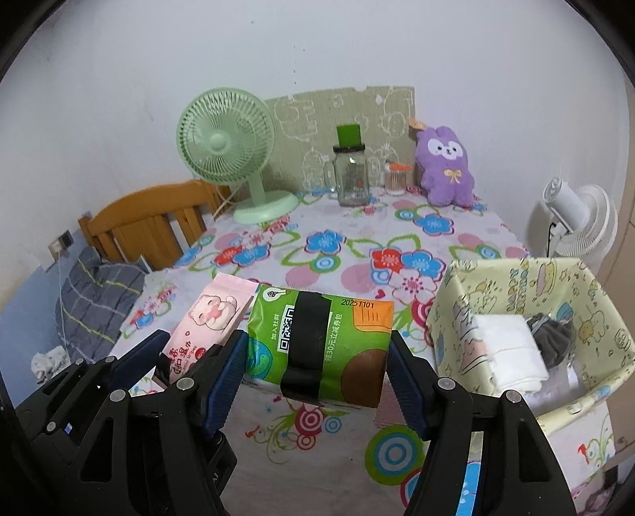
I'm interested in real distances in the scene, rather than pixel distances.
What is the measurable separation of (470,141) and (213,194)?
764 mm

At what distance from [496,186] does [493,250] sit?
0.390m

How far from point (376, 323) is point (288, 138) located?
0.631 metres

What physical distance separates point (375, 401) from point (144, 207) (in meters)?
0.974

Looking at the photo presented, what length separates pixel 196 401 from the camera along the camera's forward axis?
65 millimetres

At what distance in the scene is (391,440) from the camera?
6.35 inches

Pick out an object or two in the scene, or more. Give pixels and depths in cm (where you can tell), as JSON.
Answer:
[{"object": "purple plush", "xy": [446, 166], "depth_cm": 47.8}, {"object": "yellow basket", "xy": [598, 318]}, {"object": "green tissue pack", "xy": [318, 346], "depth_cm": 10.3}]

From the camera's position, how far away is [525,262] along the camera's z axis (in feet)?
0.576

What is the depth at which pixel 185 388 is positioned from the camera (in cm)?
6.6

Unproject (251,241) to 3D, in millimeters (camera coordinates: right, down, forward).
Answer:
(-133, -34, 490)

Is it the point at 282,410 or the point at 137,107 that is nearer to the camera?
the point at 282,410

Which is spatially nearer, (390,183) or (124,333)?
(124,333)

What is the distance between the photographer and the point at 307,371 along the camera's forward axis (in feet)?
0.323

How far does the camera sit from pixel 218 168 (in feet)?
1.485

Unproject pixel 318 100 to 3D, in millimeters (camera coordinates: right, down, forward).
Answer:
(3, -408, 546)

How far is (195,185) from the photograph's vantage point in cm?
67.6

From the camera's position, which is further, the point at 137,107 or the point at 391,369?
the point at 137,107

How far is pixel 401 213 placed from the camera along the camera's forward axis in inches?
19.64
